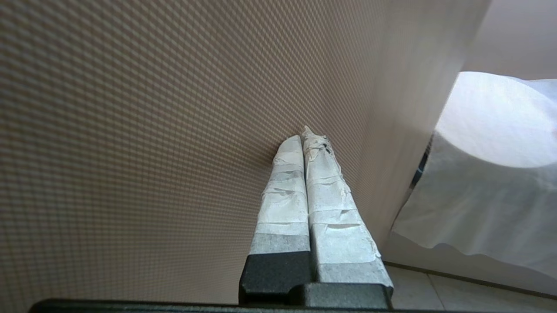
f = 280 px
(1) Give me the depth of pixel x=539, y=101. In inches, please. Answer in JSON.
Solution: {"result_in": 21.4}
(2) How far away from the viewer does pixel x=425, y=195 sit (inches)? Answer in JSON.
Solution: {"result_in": 21.1}
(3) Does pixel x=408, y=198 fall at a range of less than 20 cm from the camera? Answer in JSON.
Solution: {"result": false}
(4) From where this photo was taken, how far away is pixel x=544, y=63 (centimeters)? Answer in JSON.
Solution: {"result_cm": 63.5}
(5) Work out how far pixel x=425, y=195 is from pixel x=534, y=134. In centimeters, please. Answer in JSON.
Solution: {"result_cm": 21.2}
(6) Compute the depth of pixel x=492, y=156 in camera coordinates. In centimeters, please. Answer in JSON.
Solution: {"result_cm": 46.9}
